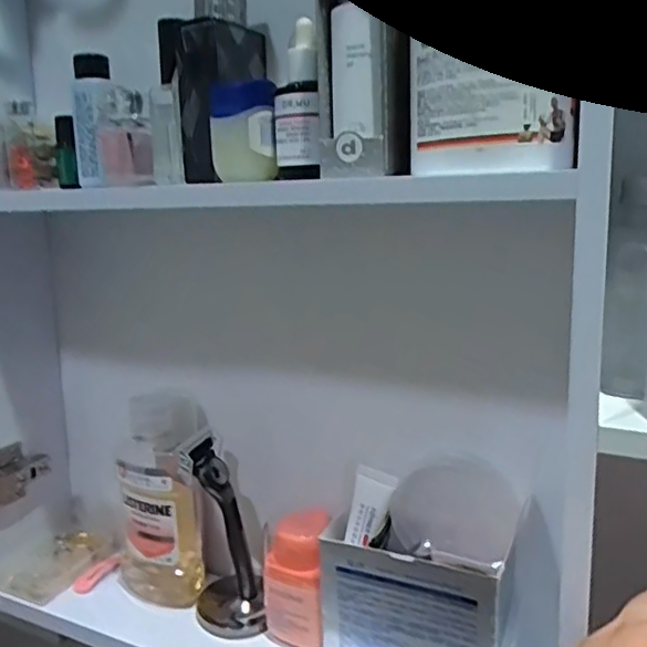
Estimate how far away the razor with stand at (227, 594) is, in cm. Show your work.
Edge pixels: (210, 430), (234, 639)
Physical size: about 17.0 cm
Apparent size = sqrt((234 - 210)^2 + (639 - 430)^2) = 210 px
Focal length: about 630 px
Depth = focal length * physical size / apparent size = 630 * 17.0 / 210 = 51.0 cm
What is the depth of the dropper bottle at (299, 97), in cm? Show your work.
Edge pixels: (299, 17), (305, 179)
Physical size: about 9.6 cm
Apparent size = sqrt((305 - 299)^2 + (179 - 17)^2) = 162 px
Depth = focal length * physical size / apparent size = 630 * 9.6 / 162 = 37.3 cm
